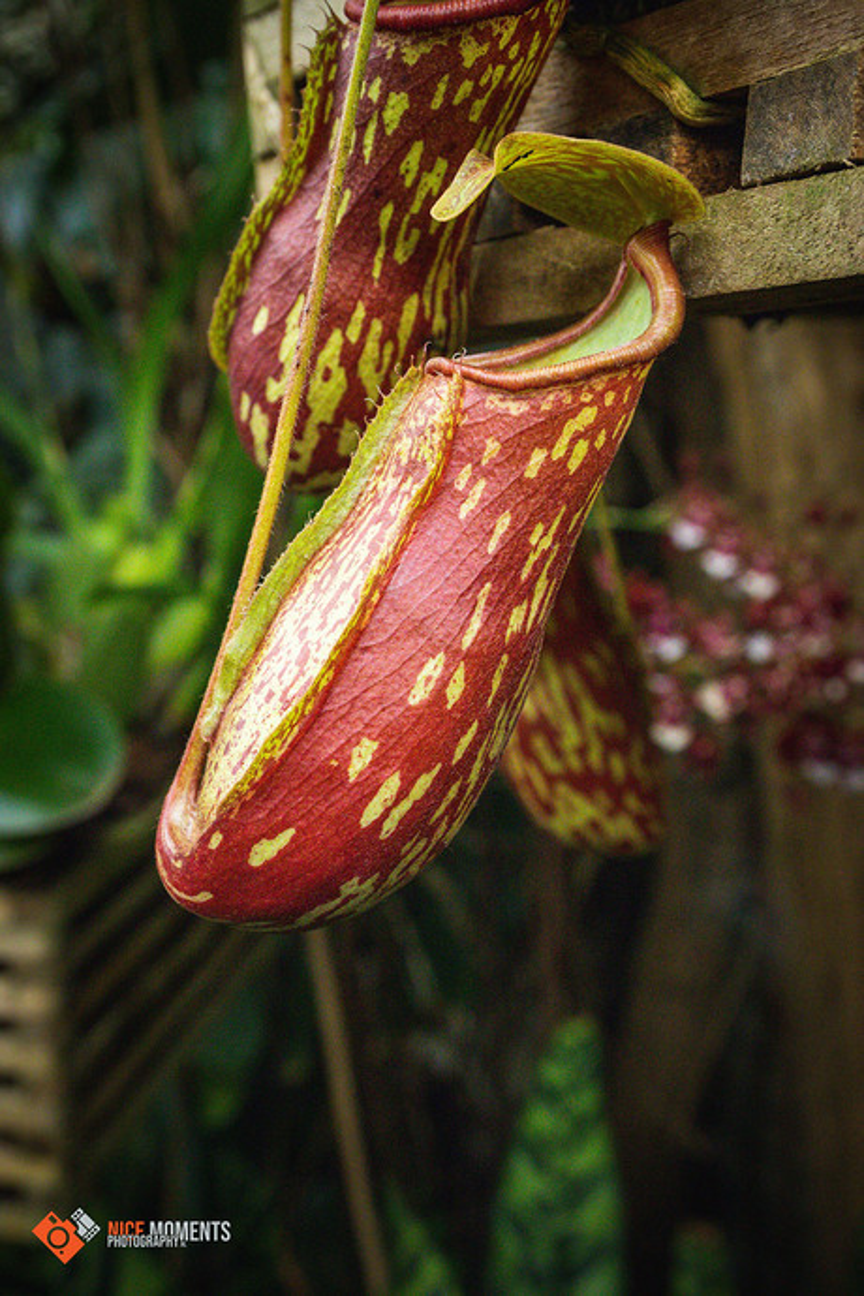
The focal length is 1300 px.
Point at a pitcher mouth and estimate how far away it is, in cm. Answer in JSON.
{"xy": [579, 335], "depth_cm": 25.1}
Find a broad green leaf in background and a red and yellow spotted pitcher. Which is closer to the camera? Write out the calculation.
Broad green leaf in background: pixel (560, 1182), depth ≈ 46.4 cm
Red and yellow spotted pitcher: pixel (423, 585), depth ≈ 21.9 cm
Compare the depths: 21.9 < 46.4
Closer: red and yellow spotted pitcher
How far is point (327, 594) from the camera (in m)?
0.220
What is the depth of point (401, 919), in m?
0.631
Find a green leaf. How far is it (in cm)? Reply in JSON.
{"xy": [577, 185], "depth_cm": 23.5}
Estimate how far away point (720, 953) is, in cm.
61.4
